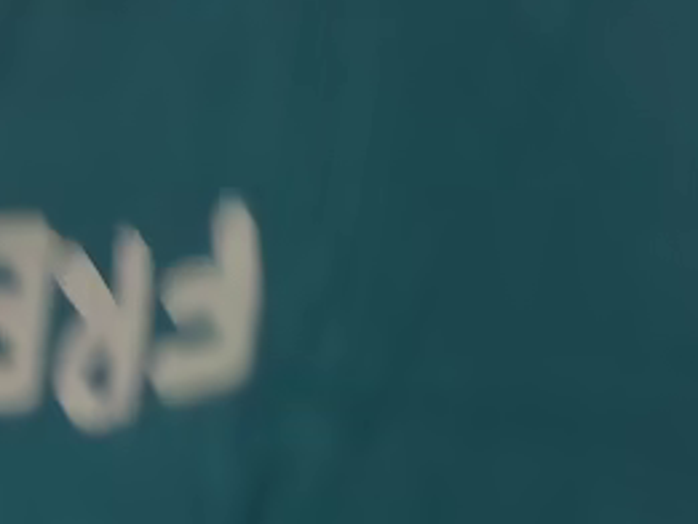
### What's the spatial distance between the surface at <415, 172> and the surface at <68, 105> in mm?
132

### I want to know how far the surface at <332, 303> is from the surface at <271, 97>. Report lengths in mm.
63

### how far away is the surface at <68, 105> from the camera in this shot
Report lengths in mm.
468

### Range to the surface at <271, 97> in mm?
418

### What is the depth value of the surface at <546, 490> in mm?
338

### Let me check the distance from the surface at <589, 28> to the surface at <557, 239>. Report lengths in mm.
48

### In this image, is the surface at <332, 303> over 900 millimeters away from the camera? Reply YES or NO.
NO

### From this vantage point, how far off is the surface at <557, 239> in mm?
352

